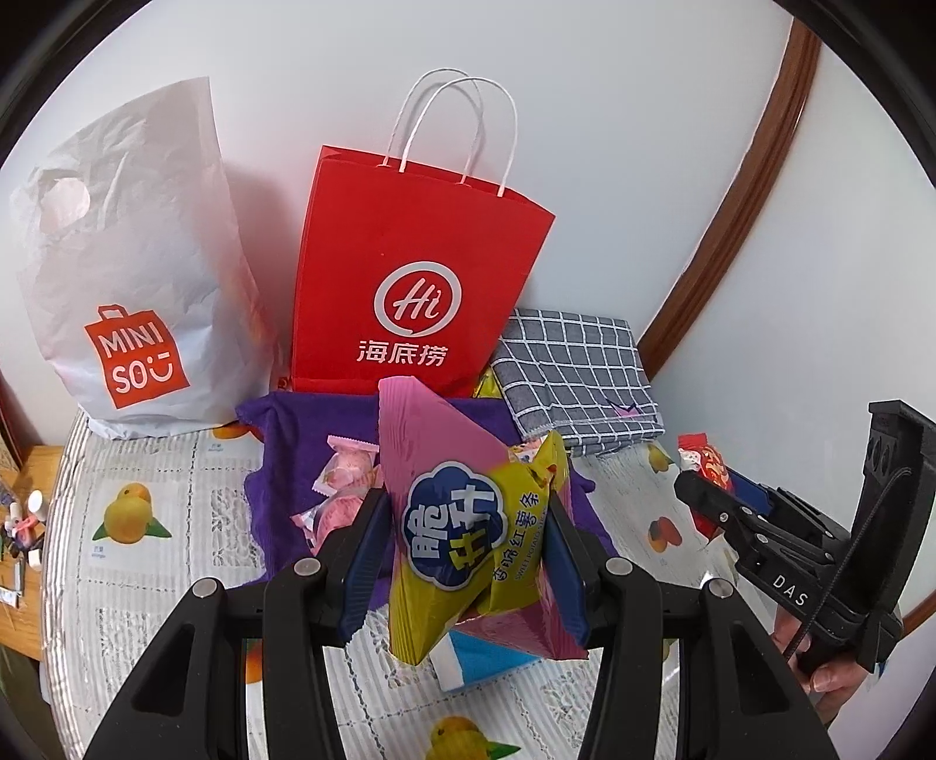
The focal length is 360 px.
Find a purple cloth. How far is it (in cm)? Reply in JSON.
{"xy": [293, 423], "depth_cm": 34.1}
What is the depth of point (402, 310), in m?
0.328
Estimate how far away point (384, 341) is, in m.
0.350
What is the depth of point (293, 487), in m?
0.302
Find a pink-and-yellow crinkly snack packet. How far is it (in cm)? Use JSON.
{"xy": [469, 507], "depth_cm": 9.5}
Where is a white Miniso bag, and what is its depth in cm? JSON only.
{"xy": [190, 362], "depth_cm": 23.6}
